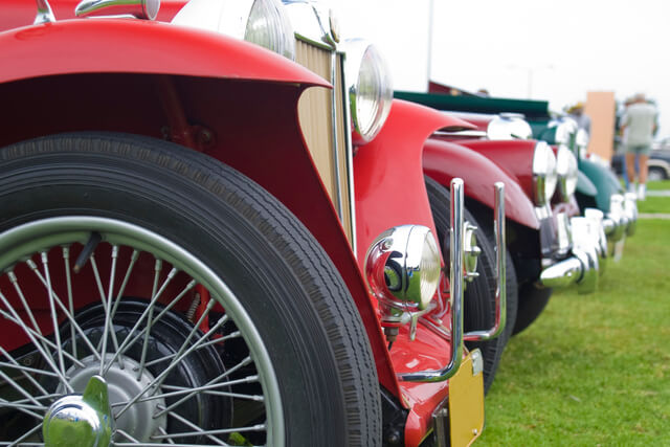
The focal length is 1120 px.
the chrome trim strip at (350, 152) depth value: 226.4 cm
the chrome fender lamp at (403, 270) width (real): 13.6 cm
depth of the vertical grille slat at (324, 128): 220.9 cm
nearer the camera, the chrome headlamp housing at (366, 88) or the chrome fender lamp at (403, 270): the chrome fender lamp
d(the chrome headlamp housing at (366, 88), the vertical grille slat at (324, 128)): 18.9 cm
